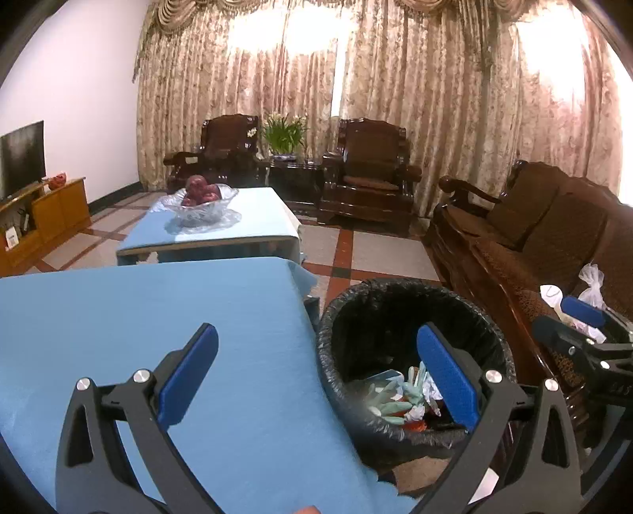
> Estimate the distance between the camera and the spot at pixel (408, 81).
2.01 meters.
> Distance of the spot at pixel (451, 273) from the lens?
1.30 meters.
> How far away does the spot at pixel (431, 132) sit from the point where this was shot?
2.22 meters.
